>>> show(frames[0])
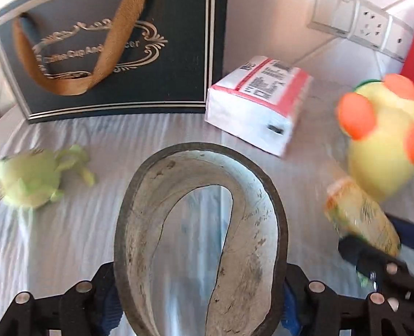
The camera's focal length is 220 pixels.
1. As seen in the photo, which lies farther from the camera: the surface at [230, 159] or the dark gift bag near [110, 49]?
the dark gift bag near [110, 49]
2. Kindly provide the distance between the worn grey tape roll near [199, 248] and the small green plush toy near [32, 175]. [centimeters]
14.1 cm
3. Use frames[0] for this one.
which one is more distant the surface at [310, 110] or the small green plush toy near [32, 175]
the surface at [310, 110]
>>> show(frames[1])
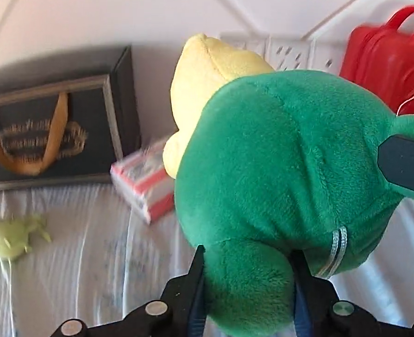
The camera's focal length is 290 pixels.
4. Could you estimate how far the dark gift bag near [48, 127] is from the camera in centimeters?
33.8 cm
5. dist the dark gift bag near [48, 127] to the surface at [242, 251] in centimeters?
33.9 cm
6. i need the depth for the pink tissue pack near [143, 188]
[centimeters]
34.0 cm
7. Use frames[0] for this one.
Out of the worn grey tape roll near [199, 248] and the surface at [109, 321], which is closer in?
the surface at [109, 321]
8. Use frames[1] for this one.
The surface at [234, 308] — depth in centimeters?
9.2 cm
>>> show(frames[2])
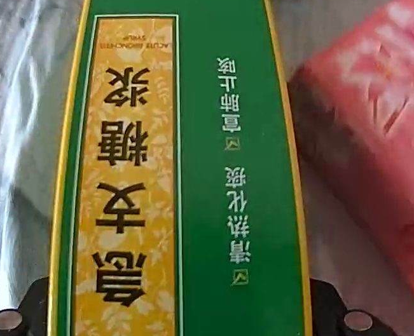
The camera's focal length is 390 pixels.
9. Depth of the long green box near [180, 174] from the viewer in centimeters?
7.9 cm
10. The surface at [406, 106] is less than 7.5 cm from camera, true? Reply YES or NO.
NO
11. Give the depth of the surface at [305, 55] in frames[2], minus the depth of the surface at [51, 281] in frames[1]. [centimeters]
-11.7 cm
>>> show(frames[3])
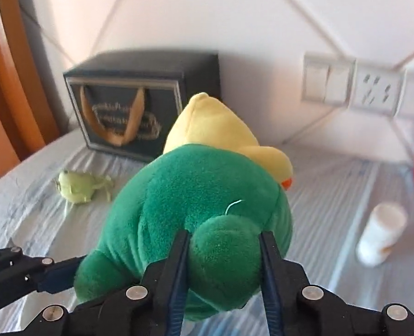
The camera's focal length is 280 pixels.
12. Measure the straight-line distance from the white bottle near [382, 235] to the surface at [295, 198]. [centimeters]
15.8 cm
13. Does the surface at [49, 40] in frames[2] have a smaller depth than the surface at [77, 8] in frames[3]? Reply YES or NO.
YES
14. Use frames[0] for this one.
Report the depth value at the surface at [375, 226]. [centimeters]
11.7 cm
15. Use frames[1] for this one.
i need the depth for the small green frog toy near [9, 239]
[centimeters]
28.1 cm
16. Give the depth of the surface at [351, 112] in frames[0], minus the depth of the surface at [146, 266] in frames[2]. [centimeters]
8.9 cm
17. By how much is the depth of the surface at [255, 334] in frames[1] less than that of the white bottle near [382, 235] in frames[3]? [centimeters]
17.0 cm
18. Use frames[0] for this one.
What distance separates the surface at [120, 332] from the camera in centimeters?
10.8 cm
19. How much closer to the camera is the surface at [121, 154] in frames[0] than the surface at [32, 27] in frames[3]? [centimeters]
34.7 cm
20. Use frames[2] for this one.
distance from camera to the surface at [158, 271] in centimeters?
7.2 cm
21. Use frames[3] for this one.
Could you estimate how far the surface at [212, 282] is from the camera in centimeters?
9.4 cm
